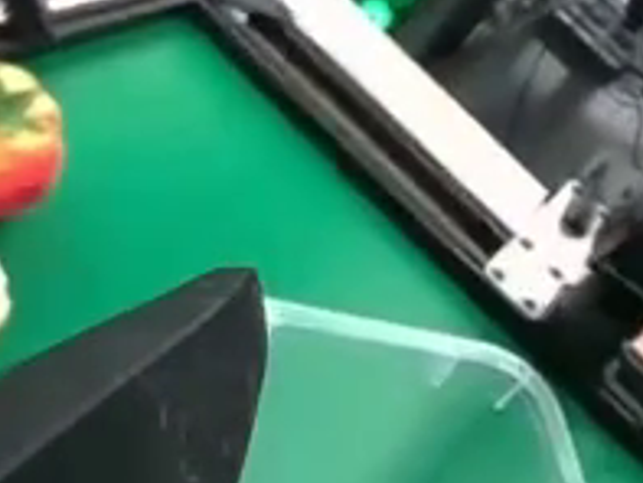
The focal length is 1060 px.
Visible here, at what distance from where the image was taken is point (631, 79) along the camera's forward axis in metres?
2.771

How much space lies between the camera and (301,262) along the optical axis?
2.225 feet

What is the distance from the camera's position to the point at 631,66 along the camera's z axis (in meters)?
2.740

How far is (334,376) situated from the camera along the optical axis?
1.488ft

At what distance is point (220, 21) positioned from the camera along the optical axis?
77.9 centimetres

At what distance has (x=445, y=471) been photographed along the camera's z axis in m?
0.499

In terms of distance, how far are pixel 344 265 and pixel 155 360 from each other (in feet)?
1.990

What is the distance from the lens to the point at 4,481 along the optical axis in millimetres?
72

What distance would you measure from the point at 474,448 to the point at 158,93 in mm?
343

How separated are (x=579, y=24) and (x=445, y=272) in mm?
2155

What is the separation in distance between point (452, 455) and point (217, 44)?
39.5cm

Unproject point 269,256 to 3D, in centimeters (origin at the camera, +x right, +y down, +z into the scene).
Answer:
(-2.8, 0.8, 66.8)

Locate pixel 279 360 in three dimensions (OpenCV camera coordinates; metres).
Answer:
(-0.014, 0.047, 0.439)

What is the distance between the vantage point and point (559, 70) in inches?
111.17

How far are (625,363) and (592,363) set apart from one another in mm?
33

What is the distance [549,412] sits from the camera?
0.469 metres

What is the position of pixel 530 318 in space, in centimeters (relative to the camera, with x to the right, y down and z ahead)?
(14.5, 5.3, 72.4)

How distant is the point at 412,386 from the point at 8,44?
0.342 meters
